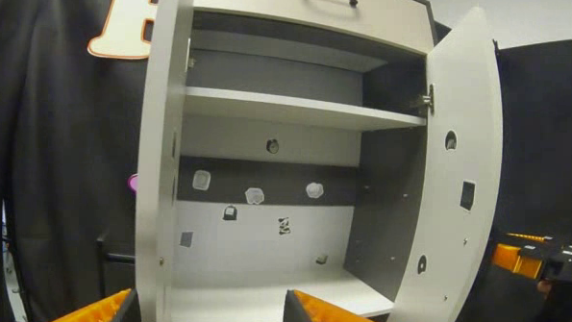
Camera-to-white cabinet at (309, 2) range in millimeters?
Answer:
about 474 mm
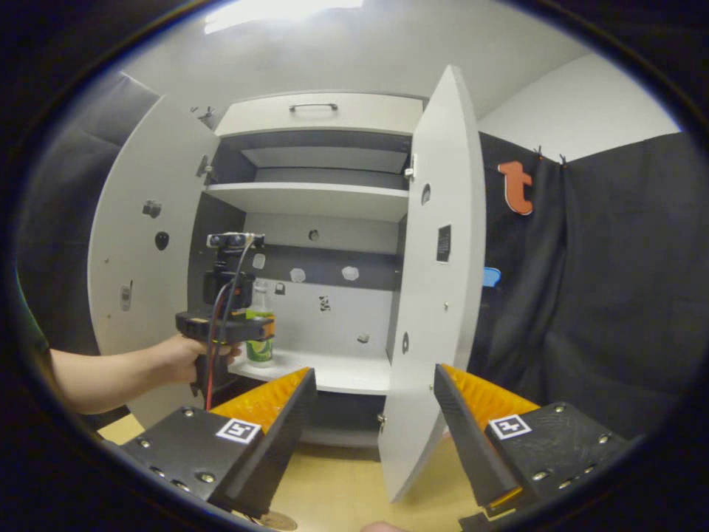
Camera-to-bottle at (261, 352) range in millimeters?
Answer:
about 496 mm
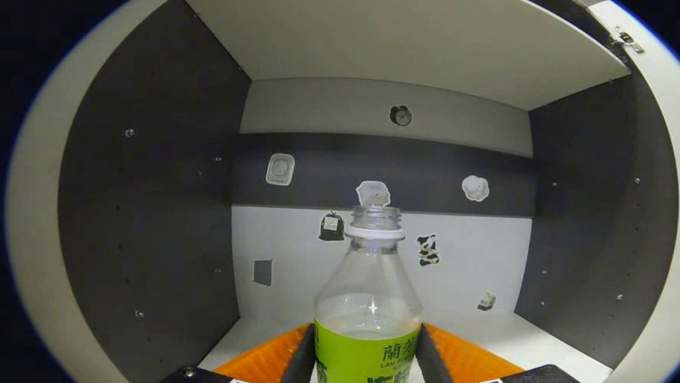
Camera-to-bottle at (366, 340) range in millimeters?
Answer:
about 92 mm
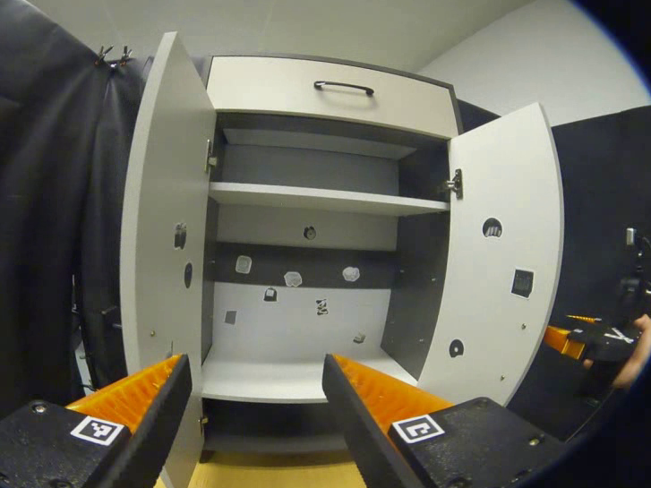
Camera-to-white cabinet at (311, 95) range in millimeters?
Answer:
about 455 mm
